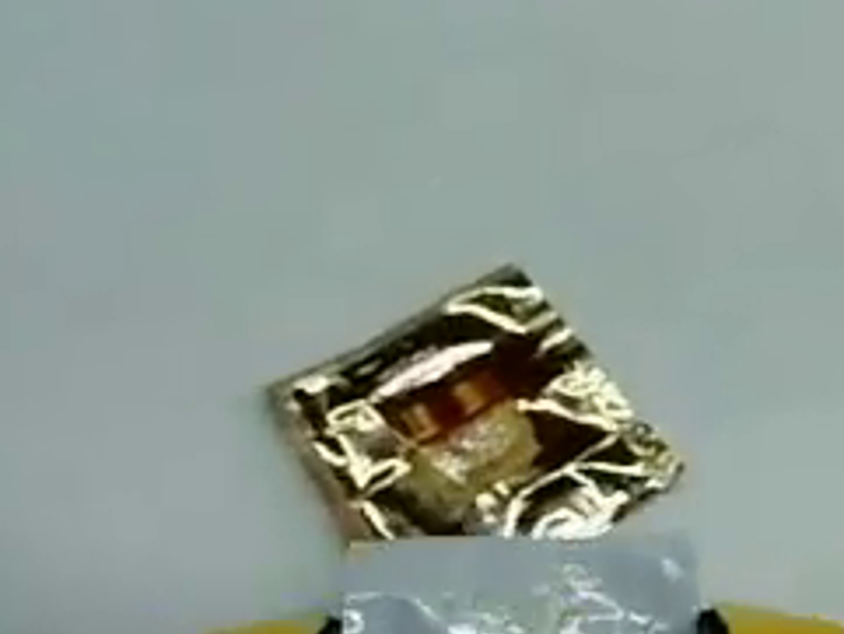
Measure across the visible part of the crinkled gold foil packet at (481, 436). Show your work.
Actual span ≈ 6.1 cm
Opposite edges: (338, 512), (604, 372)
Apparent span = √((604 − 338)² + (512 − 372)²) = 301 px
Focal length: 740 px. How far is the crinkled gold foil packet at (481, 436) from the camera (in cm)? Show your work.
Distance = focal length × actual span ÷ apparent span = 740 × 6.1 ÷ 301 = 15.0 cm
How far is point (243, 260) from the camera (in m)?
0.174
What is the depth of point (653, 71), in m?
0.216
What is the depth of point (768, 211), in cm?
18.0
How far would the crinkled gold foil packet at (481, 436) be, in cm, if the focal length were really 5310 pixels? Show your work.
Distance = focal length × actual span ÷ apparent span = 5310 × 6.1 ÷ 301 = 107.6 cm
